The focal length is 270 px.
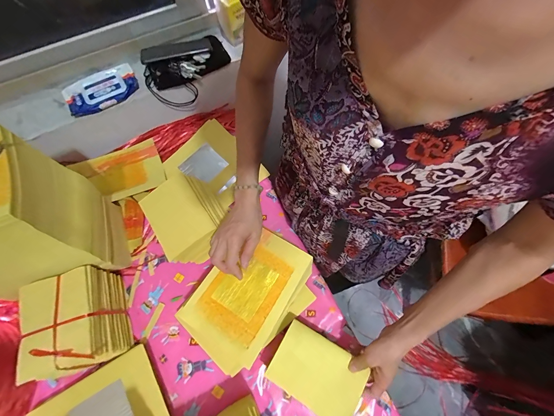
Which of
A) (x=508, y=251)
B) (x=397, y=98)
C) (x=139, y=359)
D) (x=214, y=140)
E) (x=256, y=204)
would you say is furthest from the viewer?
(x=214, y=140)

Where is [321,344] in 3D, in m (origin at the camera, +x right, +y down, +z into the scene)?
(0.086, 0.262, 0.510)

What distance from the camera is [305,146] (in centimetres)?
31.6

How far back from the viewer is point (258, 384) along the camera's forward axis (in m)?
0.54

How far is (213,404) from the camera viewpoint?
527mm

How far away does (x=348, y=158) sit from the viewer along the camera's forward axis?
0.28 meters

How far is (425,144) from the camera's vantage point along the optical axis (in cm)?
21.8

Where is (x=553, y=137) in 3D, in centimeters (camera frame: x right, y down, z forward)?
(17.9, -4.6, 17.2)

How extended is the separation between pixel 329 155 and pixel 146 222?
54.9cm

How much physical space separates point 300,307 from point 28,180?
0.53 meters

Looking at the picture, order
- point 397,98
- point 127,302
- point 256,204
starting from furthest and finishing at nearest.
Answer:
point 127,302 > point 256,204 > point 397,98

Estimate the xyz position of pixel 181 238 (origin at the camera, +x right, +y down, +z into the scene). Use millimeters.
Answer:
(-194, 61, 537)

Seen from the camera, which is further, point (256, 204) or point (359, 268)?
point (359, 268)

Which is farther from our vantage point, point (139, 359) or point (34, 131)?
point (34, 131)

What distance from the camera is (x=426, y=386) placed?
46.12 inches

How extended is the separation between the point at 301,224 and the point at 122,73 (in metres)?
0.57

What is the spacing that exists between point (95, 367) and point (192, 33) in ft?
2.59

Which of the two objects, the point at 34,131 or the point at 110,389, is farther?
the point at 34,131

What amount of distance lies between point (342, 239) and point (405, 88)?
11.93 inches

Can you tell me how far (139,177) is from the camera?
689mm

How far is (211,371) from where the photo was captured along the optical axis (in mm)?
549

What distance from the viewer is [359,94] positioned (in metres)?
0.23

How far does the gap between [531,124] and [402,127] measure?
0.08 m
